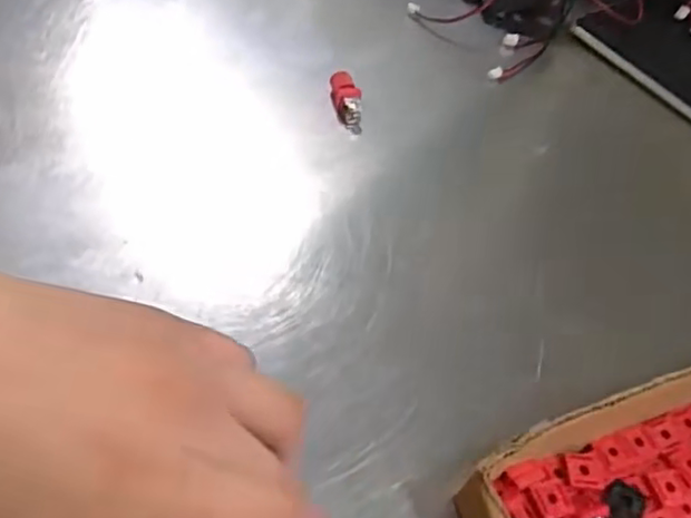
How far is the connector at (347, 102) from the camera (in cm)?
42.2
